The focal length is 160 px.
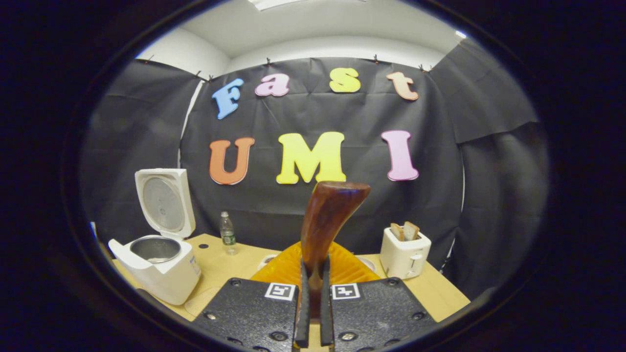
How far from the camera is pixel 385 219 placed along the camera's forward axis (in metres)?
0.708

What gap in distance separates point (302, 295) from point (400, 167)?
80.6 cm

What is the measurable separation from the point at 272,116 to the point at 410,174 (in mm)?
858

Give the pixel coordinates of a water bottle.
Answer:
[227,234]

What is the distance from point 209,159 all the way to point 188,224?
63.4 centimetres

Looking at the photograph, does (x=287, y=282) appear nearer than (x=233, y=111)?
Yes

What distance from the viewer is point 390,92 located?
77.6cm

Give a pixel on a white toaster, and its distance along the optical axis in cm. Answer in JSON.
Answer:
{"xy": [405, 252], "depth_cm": 34.5}

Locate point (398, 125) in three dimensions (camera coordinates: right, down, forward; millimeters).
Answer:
(475, -338, 750)

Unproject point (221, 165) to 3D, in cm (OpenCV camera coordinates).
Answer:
(-53.8, -9.1, 79.7)

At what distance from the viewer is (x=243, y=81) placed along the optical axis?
849 mm

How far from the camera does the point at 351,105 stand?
0.809 metres

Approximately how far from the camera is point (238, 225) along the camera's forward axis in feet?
2.550

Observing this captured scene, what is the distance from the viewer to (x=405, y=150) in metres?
0.722

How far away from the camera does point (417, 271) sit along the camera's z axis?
32.6 cm

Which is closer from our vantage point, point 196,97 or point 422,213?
point 422,213

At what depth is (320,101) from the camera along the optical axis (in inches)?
32.86

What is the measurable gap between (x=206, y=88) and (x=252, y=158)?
88.7 centimetres

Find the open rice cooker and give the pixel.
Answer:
(161, 266)

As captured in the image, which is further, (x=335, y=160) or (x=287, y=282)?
(x=335, y=160)
